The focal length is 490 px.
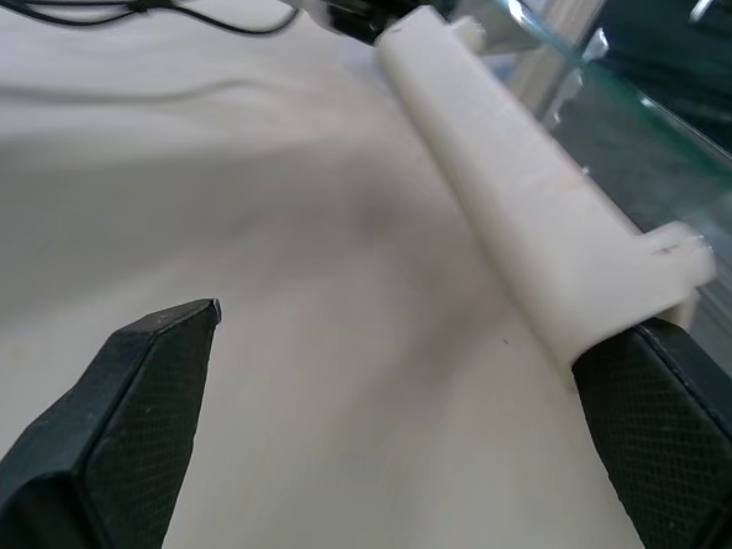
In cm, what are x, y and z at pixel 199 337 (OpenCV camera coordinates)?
(-3.1, 1.2, 8.9)

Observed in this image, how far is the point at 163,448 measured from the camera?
0.072m

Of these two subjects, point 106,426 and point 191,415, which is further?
point 191,415

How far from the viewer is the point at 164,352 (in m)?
0.074

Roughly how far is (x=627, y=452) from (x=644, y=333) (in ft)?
0.059

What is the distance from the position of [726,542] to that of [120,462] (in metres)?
0.076

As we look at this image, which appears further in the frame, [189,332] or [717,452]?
[189,332]

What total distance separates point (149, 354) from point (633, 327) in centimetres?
7.3

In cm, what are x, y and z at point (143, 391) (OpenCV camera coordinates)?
(-3.1, 1.6, 6.7)

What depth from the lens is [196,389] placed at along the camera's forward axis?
0.087 metres

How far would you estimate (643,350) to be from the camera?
7.1cm

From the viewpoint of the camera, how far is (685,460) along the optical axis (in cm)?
6.2

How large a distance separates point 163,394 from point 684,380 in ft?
0.242

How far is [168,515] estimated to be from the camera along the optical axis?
7.5 centimetres

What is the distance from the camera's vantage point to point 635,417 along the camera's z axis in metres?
0.071

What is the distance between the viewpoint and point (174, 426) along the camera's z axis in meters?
0.076

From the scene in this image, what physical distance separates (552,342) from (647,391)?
0.019 meters

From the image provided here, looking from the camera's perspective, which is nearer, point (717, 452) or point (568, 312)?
point (717, 452)

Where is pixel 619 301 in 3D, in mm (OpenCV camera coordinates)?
(42, 4, 80)

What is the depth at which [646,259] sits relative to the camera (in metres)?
0.081
